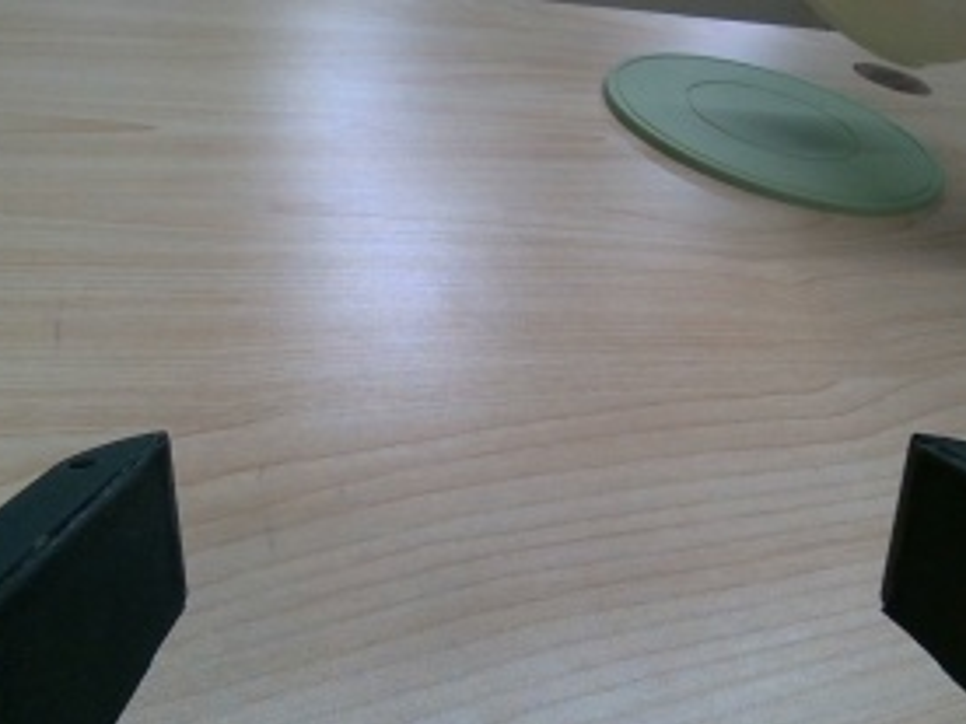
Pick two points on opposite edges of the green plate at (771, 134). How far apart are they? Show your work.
Actual span ~ 15.7 cm
Edge pixels: (608, 79), (943, 190)
Span in the image = sqrt((943 - 608)**2 + (190 - 79)**2) = 353 px
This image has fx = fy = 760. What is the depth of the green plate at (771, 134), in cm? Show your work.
Depth = focal length * actual span / span in the image = 760 * 15.7 / 353 = 33.8 cm
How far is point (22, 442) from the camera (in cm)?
15.6
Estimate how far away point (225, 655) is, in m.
0.131
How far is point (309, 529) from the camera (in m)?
0.152
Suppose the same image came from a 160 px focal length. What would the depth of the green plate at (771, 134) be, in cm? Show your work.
Depth = focal length * actual span / span in the image = 160 * 15.7 / 353 = 7.1 cm
